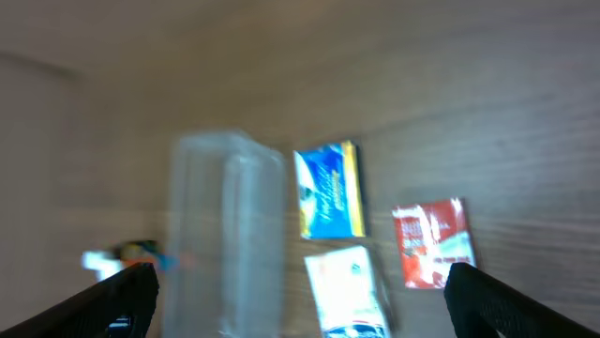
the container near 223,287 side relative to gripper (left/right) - left
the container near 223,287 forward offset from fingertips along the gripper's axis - 295 mm
